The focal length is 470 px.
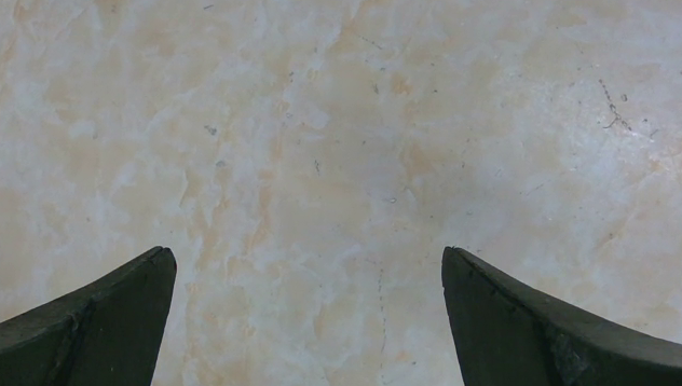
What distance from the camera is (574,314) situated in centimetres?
9.4

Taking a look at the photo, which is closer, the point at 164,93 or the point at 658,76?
the point at 658,76

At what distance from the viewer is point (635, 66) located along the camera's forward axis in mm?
267

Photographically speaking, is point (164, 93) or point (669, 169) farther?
point (164, 93)

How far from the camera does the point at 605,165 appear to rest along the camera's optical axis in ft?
0.870

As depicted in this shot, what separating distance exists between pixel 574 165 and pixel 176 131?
255 mm

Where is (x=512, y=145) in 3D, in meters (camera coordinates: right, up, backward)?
(0.098, 0.028, -0.277)

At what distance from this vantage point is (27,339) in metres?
0.073

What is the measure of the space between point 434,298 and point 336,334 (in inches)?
2.52

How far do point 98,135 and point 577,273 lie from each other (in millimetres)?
334

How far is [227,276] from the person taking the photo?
0.306 meters

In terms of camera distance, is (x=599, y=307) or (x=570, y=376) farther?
(x=599, y=307)

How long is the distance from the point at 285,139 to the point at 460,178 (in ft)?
0.371

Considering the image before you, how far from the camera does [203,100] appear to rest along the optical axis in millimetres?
323

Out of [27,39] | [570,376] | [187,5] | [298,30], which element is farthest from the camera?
[27,39]

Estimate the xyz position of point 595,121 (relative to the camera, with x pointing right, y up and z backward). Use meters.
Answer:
(0.140, 0.040, -0.268)

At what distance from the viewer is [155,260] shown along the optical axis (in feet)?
0.421

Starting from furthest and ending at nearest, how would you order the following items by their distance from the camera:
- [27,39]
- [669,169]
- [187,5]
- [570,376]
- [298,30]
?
[27,39], [187,5], [298,30], [669,169], [570,376]

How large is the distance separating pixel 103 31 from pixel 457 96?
0.270 m

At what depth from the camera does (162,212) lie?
0.322 meters

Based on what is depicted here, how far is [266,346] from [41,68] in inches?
11.25

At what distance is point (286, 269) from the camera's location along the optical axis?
298mm

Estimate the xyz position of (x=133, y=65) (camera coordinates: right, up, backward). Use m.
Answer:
(-0.156, 0.096, -0.339)
